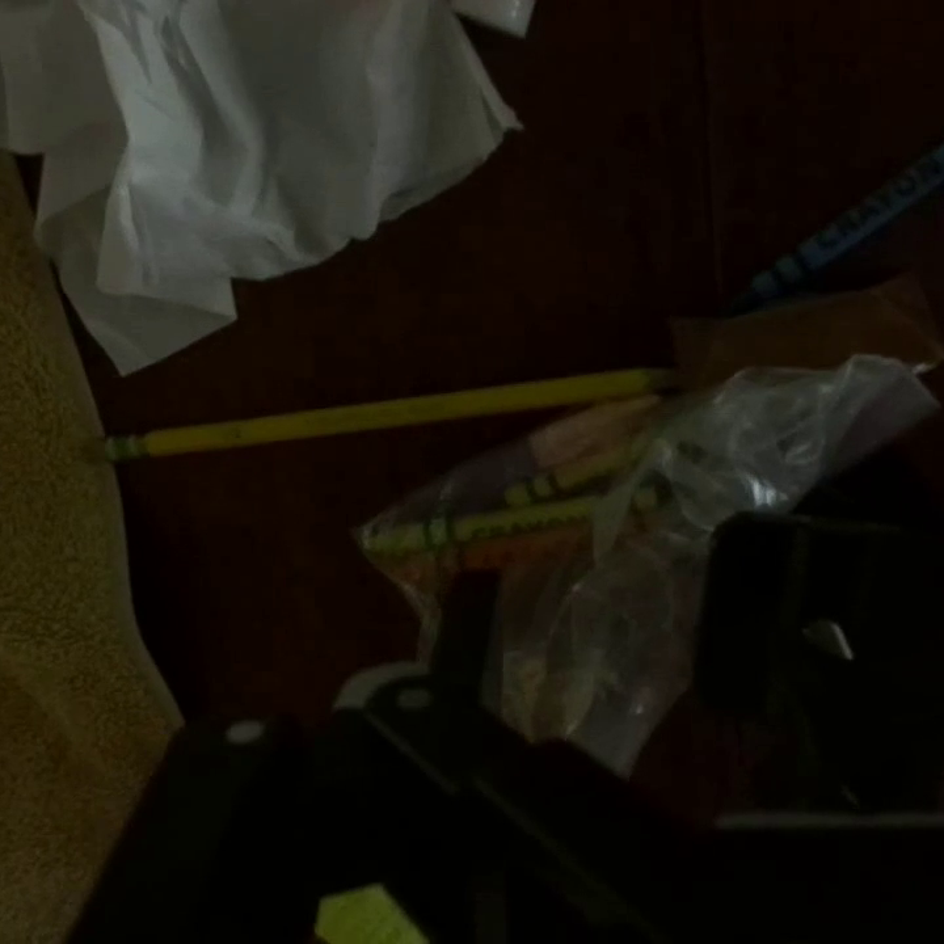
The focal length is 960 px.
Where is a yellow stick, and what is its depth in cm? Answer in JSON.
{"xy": [540, 395], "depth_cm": 26.3}
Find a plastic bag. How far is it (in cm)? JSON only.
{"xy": [703, 463], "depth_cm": 21.3}
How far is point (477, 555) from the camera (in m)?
0.268
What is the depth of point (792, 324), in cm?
23.6
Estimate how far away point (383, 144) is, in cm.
23.6
